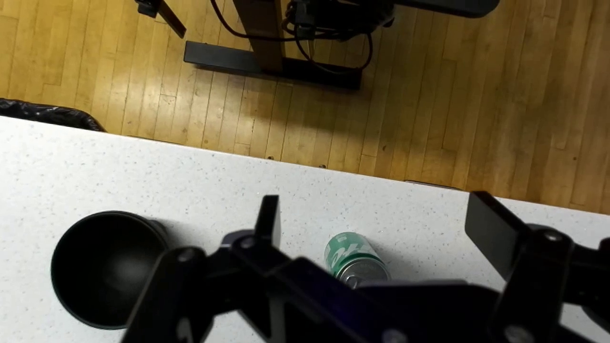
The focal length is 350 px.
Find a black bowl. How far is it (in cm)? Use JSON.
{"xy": [102, 269], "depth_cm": 39.7}
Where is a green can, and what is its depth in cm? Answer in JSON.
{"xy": [351, 250], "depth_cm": 35.3}
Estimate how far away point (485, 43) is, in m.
1.271
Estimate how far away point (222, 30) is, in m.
1.254
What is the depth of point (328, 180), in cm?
43.0
